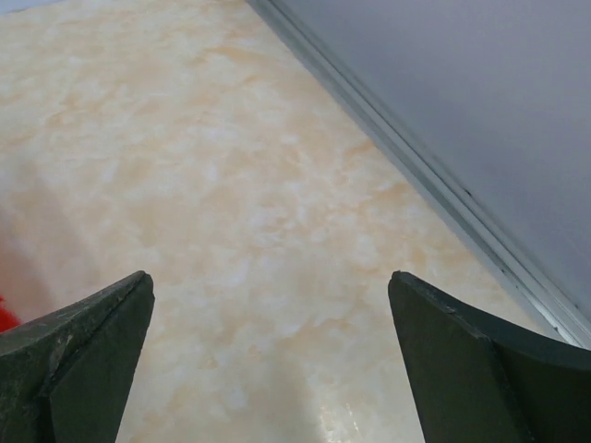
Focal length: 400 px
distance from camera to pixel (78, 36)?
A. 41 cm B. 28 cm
A
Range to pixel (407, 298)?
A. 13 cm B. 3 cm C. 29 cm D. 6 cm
A
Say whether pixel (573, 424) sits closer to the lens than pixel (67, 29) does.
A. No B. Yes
B
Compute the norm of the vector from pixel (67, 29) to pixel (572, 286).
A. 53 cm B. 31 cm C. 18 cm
A
